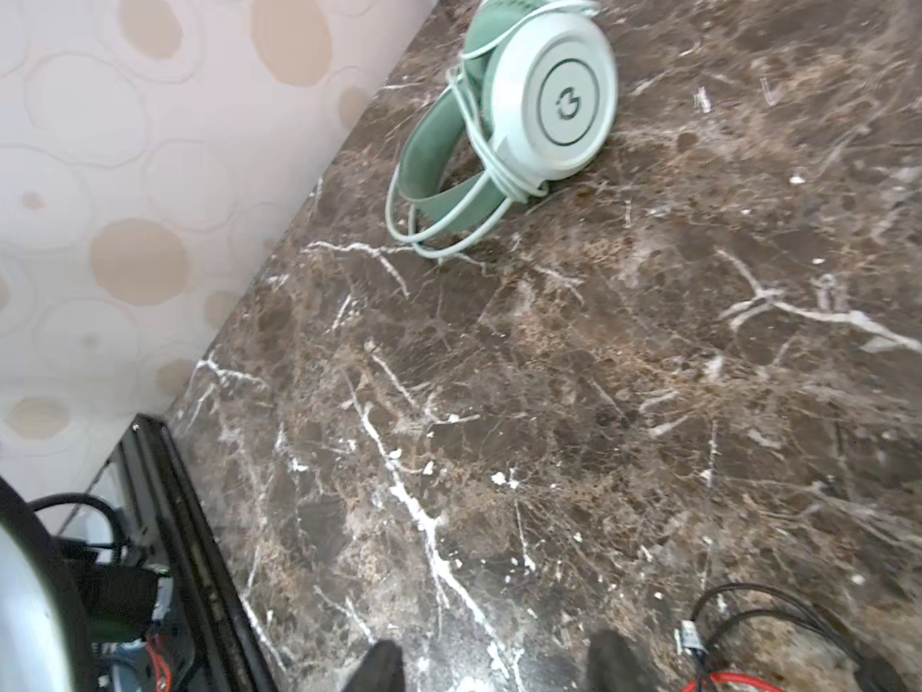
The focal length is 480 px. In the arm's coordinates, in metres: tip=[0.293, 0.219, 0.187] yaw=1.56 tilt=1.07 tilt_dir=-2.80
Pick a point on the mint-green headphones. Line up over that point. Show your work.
Mint-green headphones: at (524, 108)
Spot straight below the gripper: (689, 661)
Gap right in the picture ≈ -0.030 m
Gap up in the picture ≈ 0.314 m
Picture right, in the arm's axes = (cos(yaw), sin(yaw)) = (cos(1.56), sin(1.56)) = (0.011, 1.000)
Picture up, in the arm's axes = (-sin(yaw), cos(yaw)) = (-1.000, 0.011)
Move = gap right × picture right + gap up × picture up = -0.030 × (0.011, 1.000) + 0.314 × (-1.000, 0.011) = (-0.314, -0.027) m
Goal = tip + move = (0.293, 0.219) + (-0.314, -0.027) = (-0.021, 0.192) m
Distance to move = √((-0.314)² + (-0.027)²) = 0.315 m
Already lined up (within 0.02 m)? 0.315 ≥ 0.02, so no
